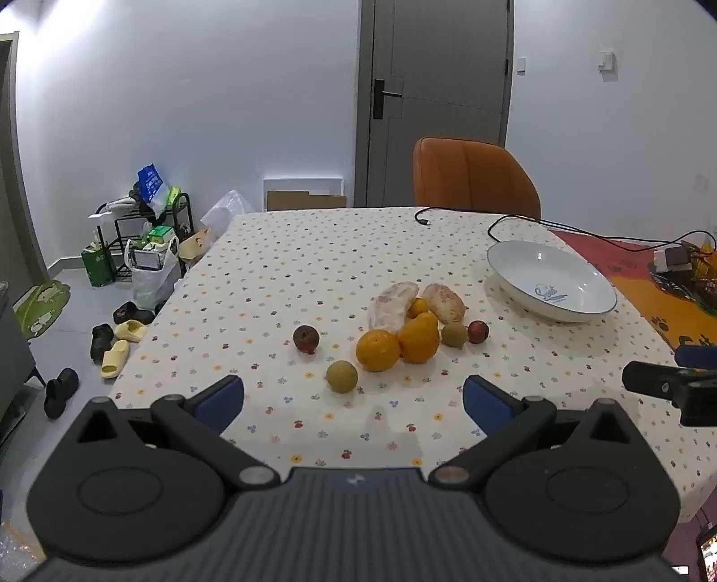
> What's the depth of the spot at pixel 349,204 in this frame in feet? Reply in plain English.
6.1 ft from the camera.
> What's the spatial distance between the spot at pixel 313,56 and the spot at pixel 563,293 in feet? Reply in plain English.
About 5.5 ft apart.
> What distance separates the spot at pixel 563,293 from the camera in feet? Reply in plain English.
Its depth is about 1.4 ft.
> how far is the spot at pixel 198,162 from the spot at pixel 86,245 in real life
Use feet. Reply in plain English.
Just about 3.7 ft.
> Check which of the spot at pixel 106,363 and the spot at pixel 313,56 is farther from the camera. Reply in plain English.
The spot at pixel 313,56 is farther.
